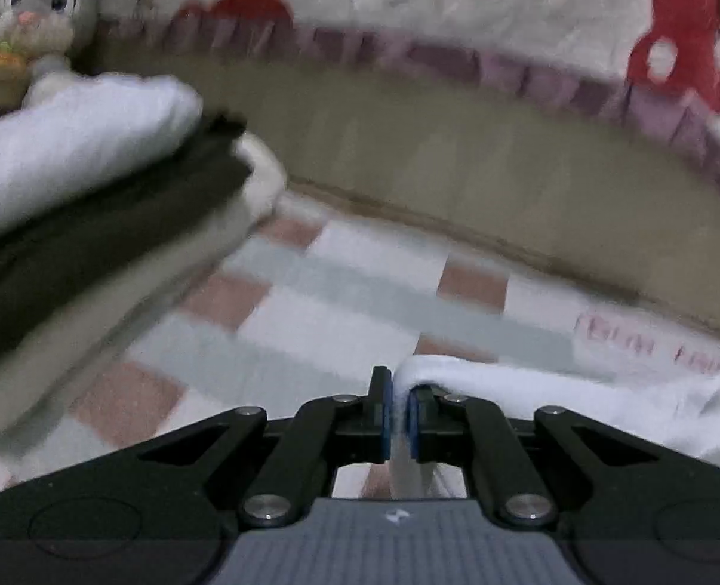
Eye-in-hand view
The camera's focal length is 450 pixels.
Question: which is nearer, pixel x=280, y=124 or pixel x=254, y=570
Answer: Pixel x=254, y=570.

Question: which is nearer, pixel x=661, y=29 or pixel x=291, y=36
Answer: Pixel x=661, y=29.

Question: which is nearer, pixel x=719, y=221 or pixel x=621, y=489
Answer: Pixel x=621, y=489.

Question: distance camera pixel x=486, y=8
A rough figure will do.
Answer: 0.37 metres.

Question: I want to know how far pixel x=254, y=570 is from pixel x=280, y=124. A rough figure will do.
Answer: 0.54 metres.

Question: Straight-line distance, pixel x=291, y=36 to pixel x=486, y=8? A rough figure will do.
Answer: 0.23 metres.

